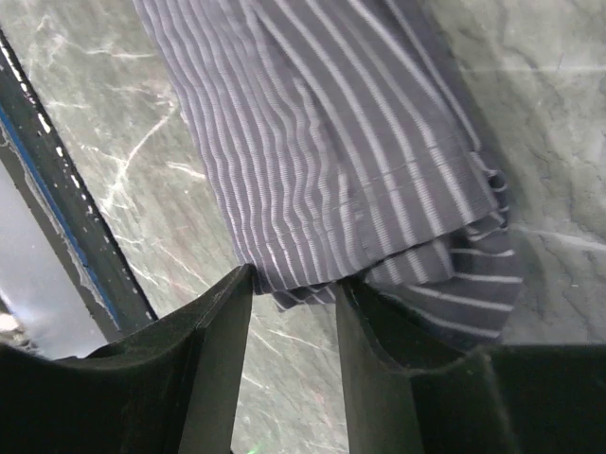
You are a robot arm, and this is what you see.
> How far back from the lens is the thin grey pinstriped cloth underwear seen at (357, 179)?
108 millimetres.
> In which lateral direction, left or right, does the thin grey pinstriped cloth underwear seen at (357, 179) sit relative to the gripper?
Right.
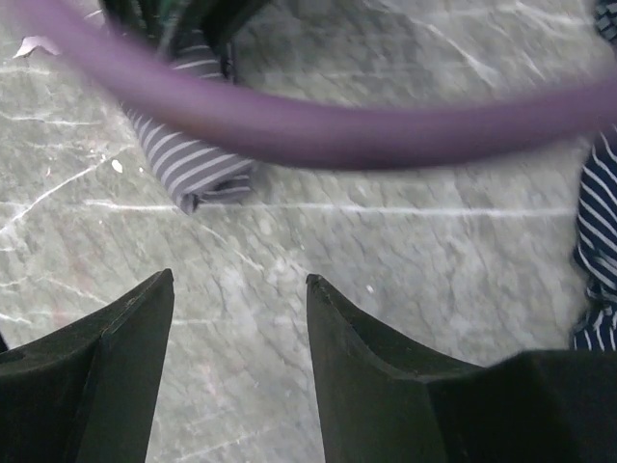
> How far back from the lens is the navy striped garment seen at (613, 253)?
221 millimetres.
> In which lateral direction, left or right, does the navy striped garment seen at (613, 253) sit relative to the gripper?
Right.
